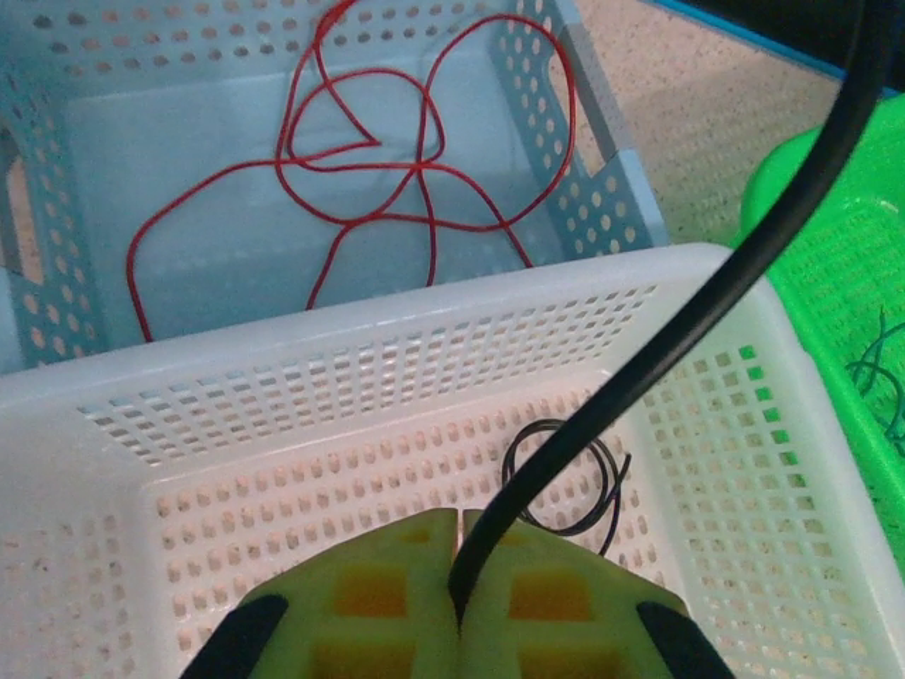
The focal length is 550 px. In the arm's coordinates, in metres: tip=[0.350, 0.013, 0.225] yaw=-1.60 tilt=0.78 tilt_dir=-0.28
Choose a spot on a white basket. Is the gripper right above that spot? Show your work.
White basket: pixel (355, 361)
Where the gripper would land: (368, 508)
Gap right in the image ≈ -0.014 m
Gap up in the image ≈ 0.062 m
Image right, in the arm's axes = (cos(yaw), sin(yaw)) = (cos(-1.60), sin(-1.60)) = (-0.029, -1.000)
Image up, in the arm's axes = (-sin(yaw), cos(yaw)) = (1.000, -0.029)
Move = gap right * image right + gap up * image up = -0.014 * (-0.029, -1.000) + 0.062 * (1.000, -0.029) = (0.062, 0.012) m
New position = tip + move = (0.350, 0.013) + (0.062, 0.012) = (0.412, 0.025) m
Length of the move = sqrt(0.062^2 + 0.012^2) = 0.063 m
Lined up (within 0.02 m)? 0.063 >= 0.02, so no
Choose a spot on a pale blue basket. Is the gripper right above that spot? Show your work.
Pale blue basket: pixel (85, 212)
Where the gripper would land: (368, 508)
Gap right in the image ≈ -0.162 m
Gap up in the image ≈ 0.154 m
Image right, in the arm's axes = (cos(yaw), sin(yaw)) = (cos(-1.60), sin(-1.60)) = (-0.029, -1.000)
Image up, in the arm's axes = (-sin(yaw), cos(yaw)) = (1.000, -0.029)
Move = gap right * image right + gap up * image up = -0.162 * (-0.029, -1.000) + 0.154 * (1.000, -0.029) = (0.159, 0.158) m
New position = tip + move = (0.350, 0.013) + (0.159, 0.158) = (0.509, 0.171) m
Length of the move = sqrt(0.159^2 + 0.158^2) = 0.224 m
Lined up (within 0.02 m)? 0.224 >= 0.02, so no
